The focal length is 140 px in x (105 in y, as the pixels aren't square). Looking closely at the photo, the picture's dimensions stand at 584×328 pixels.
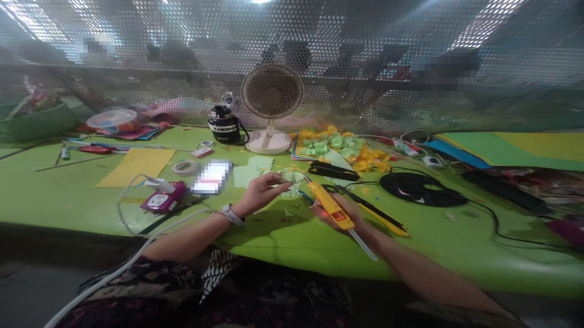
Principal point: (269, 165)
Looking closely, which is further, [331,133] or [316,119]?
[316,119]

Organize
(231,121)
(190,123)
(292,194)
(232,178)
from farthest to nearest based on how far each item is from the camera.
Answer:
(190,123) > (231,121) > (232,178) > (292,194)

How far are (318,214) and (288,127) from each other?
22.38 inches

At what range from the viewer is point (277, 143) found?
0.561 m

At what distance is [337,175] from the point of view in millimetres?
455

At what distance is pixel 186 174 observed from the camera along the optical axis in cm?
46.6

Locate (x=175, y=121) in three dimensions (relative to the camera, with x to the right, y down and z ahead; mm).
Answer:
(-468, -290, 706)

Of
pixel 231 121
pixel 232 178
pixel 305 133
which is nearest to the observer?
pixel 232 178

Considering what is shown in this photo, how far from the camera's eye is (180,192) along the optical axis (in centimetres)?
38.3

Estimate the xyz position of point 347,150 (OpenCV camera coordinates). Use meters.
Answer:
(0.273, -0.072, 0.500)

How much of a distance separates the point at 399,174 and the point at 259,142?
0.505 meters

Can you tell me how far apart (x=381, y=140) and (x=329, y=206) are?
2.148 feet

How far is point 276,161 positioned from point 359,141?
0.353 meters

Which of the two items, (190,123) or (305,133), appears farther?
(190,123)

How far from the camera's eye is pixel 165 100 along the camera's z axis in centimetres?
87.9

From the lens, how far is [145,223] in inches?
12.69

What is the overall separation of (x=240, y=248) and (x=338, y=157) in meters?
0.454

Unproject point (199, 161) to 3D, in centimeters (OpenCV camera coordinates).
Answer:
(-24.8, -1.9, 50.1)

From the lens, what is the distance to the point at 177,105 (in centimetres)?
80.9

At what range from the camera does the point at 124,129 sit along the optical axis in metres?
0.601

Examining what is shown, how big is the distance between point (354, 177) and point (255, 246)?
14.97 inches

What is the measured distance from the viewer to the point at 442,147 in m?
0.552

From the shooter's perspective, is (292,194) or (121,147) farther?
(121,147)
